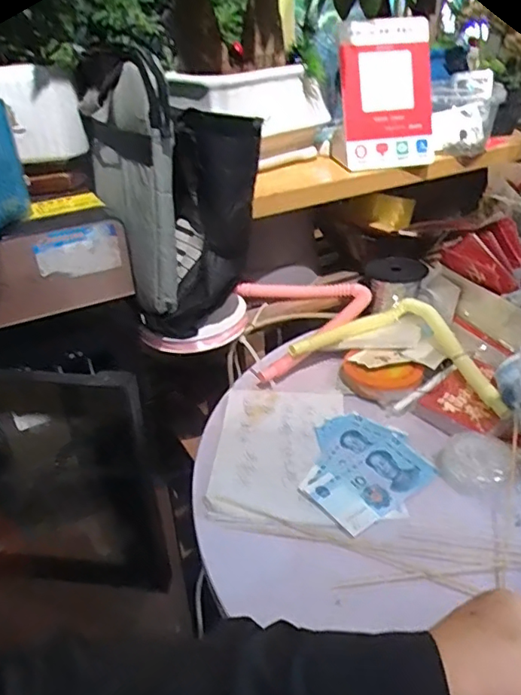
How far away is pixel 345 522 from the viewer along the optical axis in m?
0.509

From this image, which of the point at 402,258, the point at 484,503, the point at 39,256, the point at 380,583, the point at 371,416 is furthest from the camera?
the point at 402,258

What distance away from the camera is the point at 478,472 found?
0.528 meters

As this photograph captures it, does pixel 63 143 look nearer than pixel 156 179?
No

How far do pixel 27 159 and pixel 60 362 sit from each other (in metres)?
0.240

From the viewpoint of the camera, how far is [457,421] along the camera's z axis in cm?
60.2

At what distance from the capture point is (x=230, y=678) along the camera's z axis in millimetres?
259

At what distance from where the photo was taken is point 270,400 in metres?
0.669

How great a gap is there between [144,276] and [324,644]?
17.81 inches

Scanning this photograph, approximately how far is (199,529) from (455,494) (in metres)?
0.256

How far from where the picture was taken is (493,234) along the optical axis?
0.695 metres

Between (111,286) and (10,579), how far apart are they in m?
0.387

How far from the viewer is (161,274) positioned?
0.625 metres

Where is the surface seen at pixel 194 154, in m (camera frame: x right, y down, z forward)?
(-0.075, -0.218, 0.611)

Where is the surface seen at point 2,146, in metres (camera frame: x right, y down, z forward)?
(-0.279, -0.217, 0.583)

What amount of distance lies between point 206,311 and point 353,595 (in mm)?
377

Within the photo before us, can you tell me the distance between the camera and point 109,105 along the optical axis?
66.4cm

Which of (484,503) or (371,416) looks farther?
(371,416)

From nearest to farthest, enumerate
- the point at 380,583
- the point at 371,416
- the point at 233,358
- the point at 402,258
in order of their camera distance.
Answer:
1. the point at 380,583
2. the point at 371,416
3. the point at 233,358
4. the point at 402,258

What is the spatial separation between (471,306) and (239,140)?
37.8cm

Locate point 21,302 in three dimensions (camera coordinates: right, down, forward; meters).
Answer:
(-0.262, -0.049, 0.591)

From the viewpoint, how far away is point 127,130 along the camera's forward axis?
2.142 feet

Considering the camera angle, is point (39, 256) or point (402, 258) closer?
point (39, 256)
